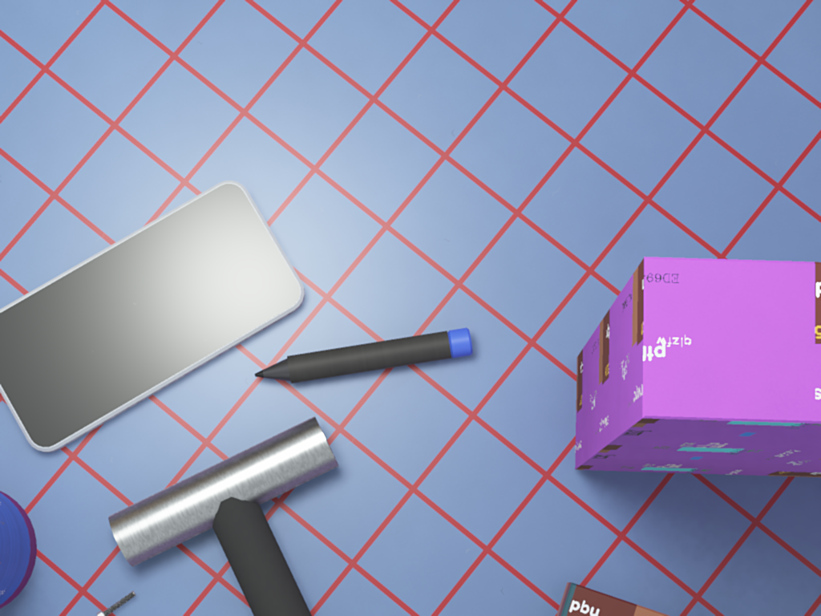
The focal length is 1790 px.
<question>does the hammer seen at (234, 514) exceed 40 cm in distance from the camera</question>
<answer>Yes.</answer>
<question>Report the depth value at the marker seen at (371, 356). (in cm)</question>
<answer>87.3 cm.</answer>
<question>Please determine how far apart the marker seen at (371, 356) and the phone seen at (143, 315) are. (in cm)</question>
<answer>11.5 cm.</answer>
